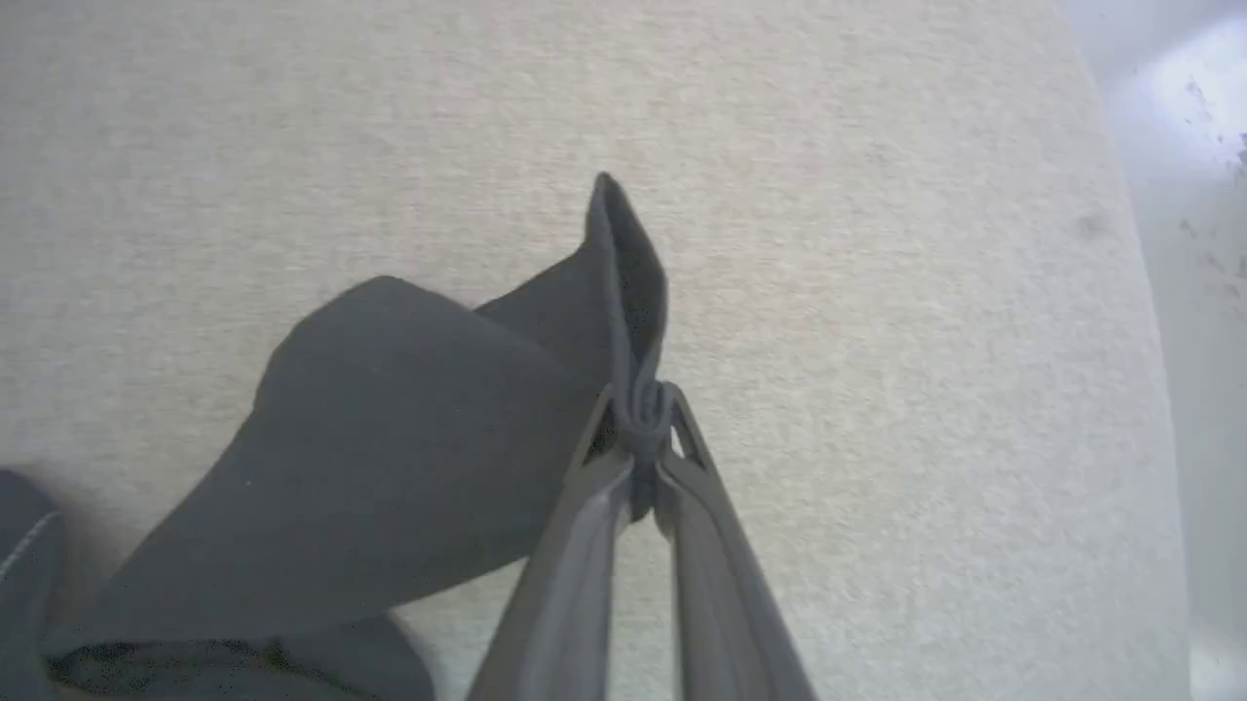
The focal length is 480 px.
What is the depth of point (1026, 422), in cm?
19.0
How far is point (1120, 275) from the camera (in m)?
0.214
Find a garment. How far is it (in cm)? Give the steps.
Position in the image: (374, 495)
Edge pixels: (267, 369), (490, 570)
Span in the image = sqrt((490 - 267)^2 + (570 - 369)^2) = 300 px
Real span ≈ 9.4 cm
Distance = focal length * real span / span in the image = 480 * 9.4 / 300 = 15.0 cm
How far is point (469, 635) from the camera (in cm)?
14.8
